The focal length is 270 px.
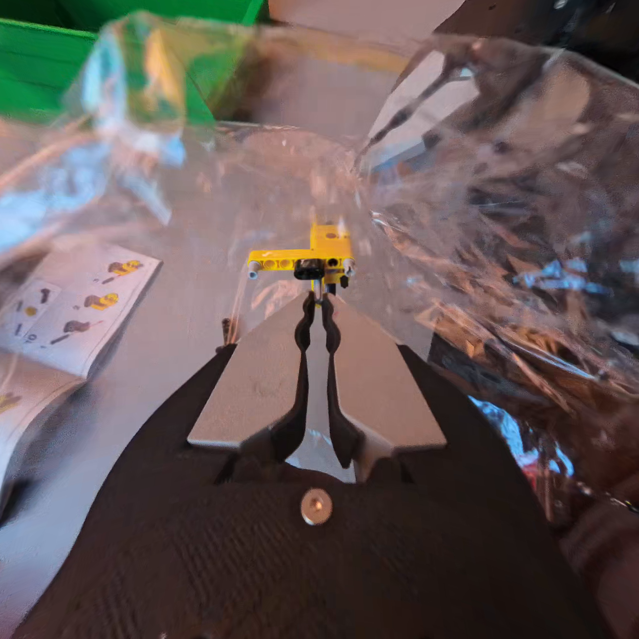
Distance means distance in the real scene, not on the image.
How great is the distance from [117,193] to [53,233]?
0.233ft

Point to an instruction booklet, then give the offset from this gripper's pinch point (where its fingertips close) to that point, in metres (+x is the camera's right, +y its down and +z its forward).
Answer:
[69, 308], offset (-0.222, 0.005, 0.086)

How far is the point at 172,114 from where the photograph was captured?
0.26 m

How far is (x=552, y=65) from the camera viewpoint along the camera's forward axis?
174mm

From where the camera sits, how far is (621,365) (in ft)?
0.80

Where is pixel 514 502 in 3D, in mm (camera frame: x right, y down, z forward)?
(39, 37, 54)

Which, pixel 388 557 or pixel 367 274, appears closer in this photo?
pixel 388 557

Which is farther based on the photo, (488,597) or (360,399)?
(360,399)

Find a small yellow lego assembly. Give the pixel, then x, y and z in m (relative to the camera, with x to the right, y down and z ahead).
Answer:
(304, 257), at (-0.008, -0.032, 0.137)

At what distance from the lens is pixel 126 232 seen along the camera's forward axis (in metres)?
0.27

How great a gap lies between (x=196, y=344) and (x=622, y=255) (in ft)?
1.25

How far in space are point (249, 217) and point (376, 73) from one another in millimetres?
273

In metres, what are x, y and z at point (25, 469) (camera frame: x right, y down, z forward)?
(-0.220, 0.112, 0.201)

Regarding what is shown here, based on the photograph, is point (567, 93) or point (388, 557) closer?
point (388, 557)

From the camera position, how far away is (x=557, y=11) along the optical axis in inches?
6.29

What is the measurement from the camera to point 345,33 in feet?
1.10

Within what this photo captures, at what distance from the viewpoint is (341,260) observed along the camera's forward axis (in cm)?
13.7

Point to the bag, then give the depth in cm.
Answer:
(501, 214), 25.5 cm

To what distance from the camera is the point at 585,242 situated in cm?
24.1

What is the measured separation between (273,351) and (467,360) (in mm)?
209
